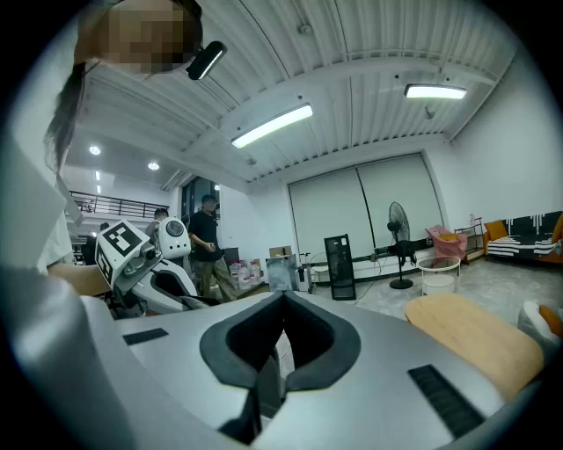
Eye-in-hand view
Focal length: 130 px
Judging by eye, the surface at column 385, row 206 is 2.60 m from the camera.
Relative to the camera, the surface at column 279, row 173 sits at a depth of 3.49 m.
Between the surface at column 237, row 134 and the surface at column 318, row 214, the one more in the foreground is the surface at column 237, row 134.
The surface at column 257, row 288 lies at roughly 2.91 m from the camera.
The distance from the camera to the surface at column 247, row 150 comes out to 2.51 m.
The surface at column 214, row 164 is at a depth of 2.68 m.
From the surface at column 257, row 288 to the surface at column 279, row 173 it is 3.02 m.
